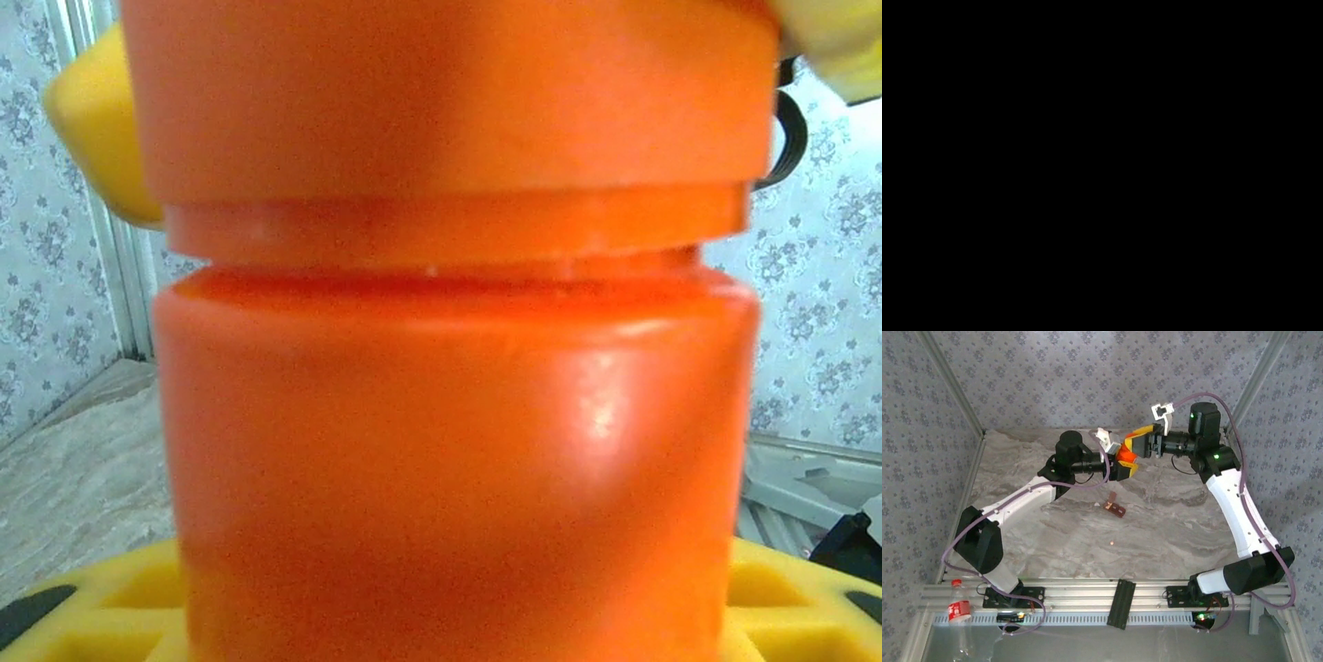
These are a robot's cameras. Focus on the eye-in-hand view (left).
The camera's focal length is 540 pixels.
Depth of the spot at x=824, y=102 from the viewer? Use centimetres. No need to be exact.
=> I'd estimate 44 centimetres.
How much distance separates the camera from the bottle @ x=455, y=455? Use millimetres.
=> The camera is 45 millimetres from the bottle @ x=455, y=455.
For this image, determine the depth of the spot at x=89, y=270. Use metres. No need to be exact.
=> About 0.64 metres from the camera.
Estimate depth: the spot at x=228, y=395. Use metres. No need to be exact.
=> Roughly 0.05 metres.
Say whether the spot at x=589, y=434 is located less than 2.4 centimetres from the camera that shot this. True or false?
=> False
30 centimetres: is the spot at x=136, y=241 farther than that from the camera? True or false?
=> True
